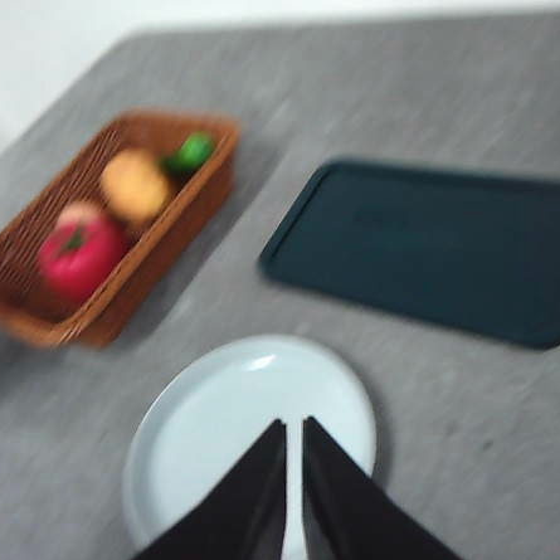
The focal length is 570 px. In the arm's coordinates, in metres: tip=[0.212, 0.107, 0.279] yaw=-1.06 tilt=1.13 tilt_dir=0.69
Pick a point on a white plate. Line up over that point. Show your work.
White plate: pixel (254, 380)
Going straight down, the gripper lands: below the picture
Error right in the picture ≈ -0.121 m
Error up in the picture ≈ 0.191 m
Picture right, in the arm's axes = (cos(yaw), sin(yaw)) = (cos(-1.06), sin(-1.06)) = (0.489, -0.872)
Picture up, in the arm's axes = (-sin(yaw), cos(yaw)) = (0.872, 0.489)
Move = error right * picture right + error up * picture up = -0.121 * (0.489, -0.872) + 0.191 * (0.872, 0.489) = (0.107, 0.199) m
Goal = tip + move = (0.212, 0.107) + (0.107, 0.199) = (0.319, 0.306) m
Length of the move = sqrt(0.107^2 + 0.199^2) = 0.226 m
Lined up before moving (within 0.02 m)? 0.226 >= 0.02, so no
